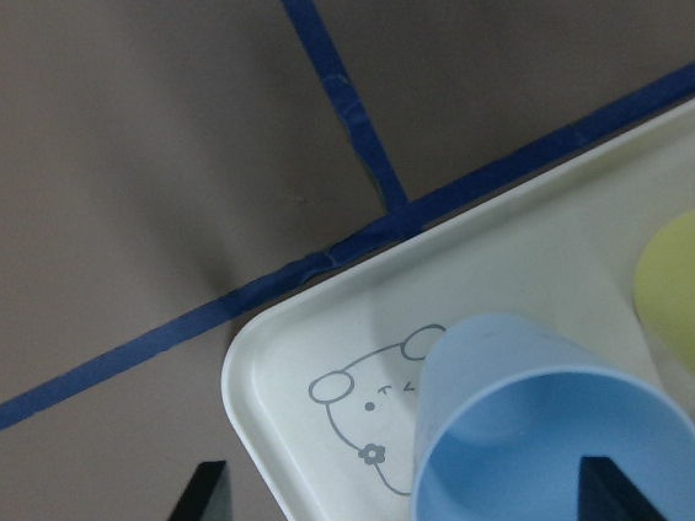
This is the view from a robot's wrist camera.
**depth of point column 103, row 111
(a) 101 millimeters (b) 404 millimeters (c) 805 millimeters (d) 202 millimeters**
d

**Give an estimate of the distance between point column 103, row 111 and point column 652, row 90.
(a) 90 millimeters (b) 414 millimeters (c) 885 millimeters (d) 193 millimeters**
d

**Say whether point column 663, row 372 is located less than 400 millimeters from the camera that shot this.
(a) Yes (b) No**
a

